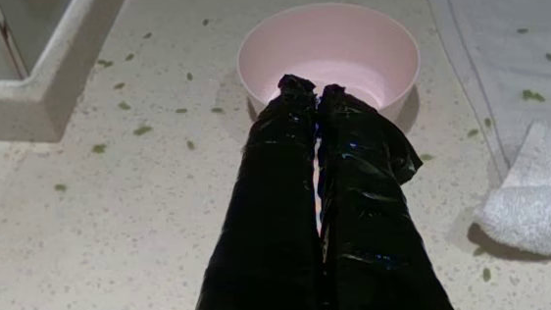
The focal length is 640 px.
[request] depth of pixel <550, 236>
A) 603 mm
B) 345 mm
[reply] B) 345 mm
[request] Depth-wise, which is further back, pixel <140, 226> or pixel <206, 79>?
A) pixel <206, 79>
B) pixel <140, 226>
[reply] A) pixel <206, 79>
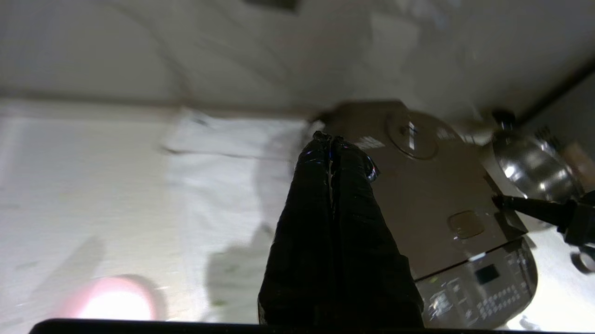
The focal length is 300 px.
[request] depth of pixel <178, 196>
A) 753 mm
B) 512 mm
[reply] B) 512 mm
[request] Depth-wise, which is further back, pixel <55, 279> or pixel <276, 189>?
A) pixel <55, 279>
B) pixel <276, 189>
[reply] B) pixel <276, 189>
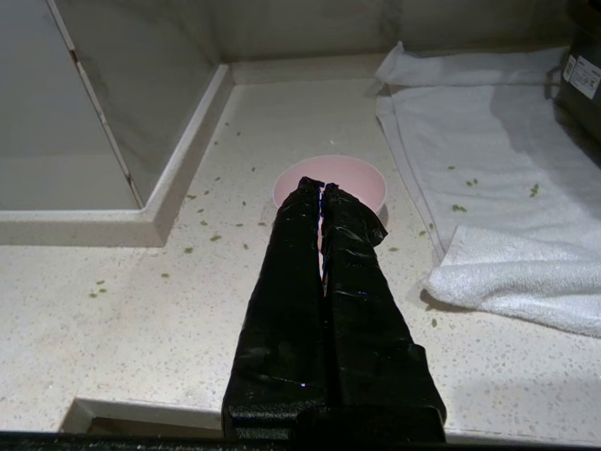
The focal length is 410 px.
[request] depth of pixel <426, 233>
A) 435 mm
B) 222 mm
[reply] A) 435 mm
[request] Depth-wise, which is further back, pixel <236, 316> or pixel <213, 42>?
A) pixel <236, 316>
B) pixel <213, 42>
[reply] B) pixel <213, 42>
